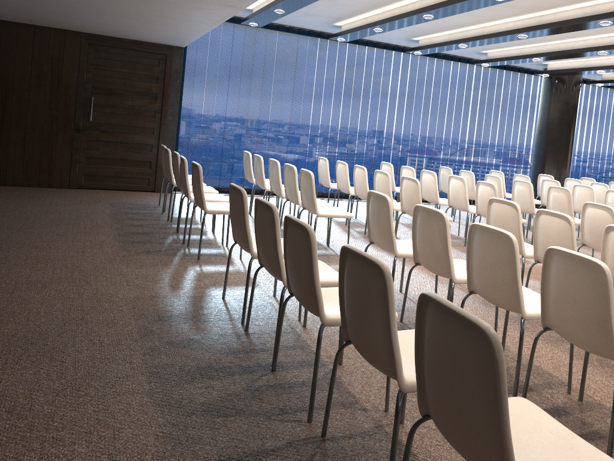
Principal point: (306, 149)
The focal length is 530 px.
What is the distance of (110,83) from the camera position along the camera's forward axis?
331 inches

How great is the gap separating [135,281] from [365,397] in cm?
222

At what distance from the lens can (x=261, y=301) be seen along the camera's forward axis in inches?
156

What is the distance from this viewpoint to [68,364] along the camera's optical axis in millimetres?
2725

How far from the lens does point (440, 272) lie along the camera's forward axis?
351 cm

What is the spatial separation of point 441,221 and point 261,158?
157 inches

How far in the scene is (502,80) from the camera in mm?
11664

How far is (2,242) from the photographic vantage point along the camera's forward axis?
486 centimetres

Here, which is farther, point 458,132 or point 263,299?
point 458,132

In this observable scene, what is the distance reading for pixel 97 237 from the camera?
5.41m

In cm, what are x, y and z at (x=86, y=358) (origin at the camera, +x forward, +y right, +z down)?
(281, -118, 112)

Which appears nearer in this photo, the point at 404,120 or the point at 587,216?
the point at 587,216

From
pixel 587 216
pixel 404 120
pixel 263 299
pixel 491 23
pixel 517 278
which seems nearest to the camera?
pixel 517 278

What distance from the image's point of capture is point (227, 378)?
108 inches

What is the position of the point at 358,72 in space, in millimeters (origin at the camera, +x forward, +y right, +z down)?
(10279, 1015, -1503)

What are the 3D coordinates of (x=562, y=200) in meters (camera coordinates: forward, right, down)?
(6.90, 3.35, 0.67)

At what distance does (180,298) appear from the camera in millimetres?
3865

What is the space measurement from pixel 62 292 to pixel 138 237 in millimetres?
1834

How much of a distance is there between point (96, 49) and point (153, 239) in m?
4.07

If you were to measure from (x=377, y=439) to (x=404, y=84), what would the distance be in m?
8.91

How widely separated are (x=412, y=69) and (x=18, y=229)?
7.78 metres

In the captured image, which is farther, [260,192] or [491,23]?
[260,192]

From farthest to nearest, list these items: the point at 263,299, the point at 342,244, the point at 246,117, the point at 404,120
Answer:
the point at 404,120, the point at 246,117, the point at 342,244, the point at 263,299
